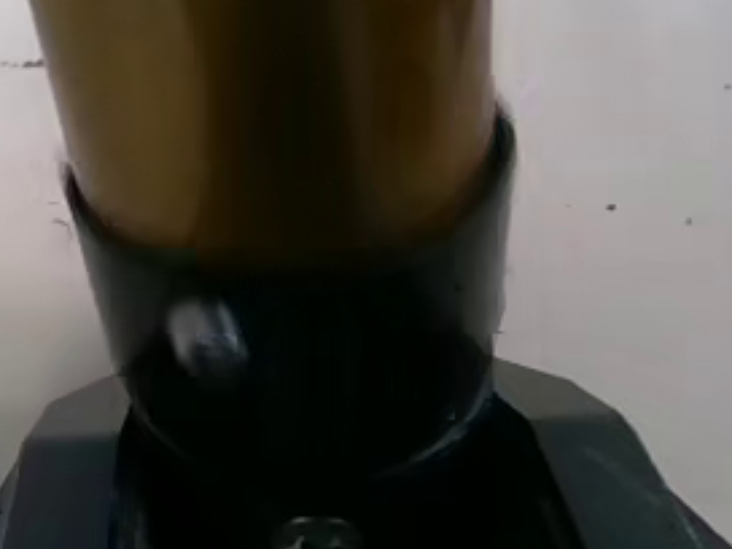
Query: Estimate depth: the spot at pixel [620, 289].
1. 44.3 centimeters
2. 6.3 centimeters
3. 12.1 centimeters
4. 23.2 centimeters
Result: 3
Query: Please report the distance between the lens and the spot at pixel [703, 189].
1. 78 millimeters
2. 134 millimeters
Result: 2
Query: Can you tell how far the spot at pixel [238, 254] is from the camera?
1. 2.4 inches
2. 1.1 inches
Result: 1
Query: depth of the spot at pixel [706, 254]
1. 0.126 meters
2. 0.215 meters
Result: 1
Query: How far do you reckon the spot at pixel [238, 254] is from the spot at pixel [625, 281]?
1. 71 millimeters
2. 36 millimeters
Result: 1
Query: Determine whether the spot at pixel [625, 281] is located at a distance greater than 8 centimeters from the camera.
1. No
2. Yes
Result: 2
